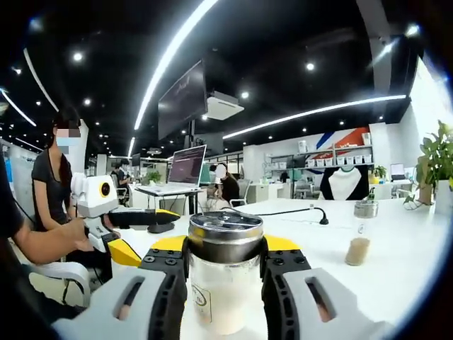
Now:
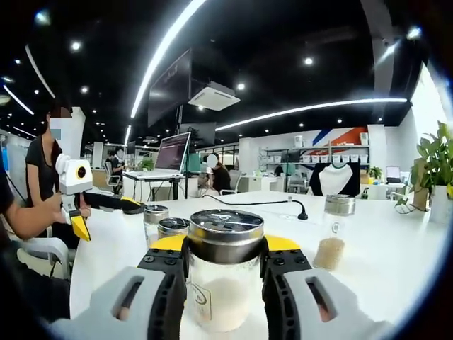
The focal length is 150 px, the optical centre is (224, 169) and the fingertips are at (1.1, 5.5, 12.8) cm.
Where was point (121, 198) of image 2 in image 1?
[156, 212]
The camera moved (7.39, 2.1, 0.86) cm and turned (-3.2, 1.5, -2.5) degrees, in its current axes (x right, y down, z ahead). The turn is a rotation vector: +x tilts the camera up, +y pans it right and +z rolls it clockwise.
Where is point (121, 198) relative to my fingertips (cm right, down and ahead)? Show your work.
Same point in image 1: (156, 212)
Lens distortion: too large to triangulate
Estimated depth ≈ 25.1 cm
Right of the camera ≈ -21.2 cm
Down from the camera ≈ 5.9 cm
From the fingertips = (right, down, depth) − fingertips = (-21.2, 5.9, 25.1) − (1.1, 5.5, 12.8) = (-22.3, 0.4, 12.3) cm
Between the fingers? no
